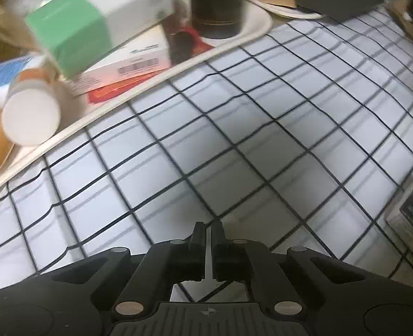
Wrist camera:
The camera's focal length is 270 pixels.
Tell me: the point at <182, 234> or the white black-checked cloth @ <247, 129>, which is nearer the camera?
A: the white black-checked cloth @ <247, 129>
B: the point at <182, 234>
B
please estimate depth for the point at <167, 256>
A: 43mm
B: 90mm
B
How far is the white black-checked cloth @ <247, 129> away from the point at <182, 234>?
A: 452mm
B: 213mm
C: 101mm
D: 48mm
C
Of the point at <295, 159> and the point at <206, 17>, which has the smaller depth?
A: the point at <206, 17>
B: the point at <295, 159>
B
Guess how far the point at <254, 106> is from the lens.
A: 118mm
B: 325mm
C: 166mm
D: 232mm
D
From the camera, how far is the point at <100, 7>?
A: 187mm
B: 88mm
A
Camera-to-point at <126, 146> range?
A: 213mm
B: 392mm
A
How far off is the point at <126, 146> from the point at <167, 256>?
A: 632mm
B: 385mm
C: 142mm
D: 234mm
C
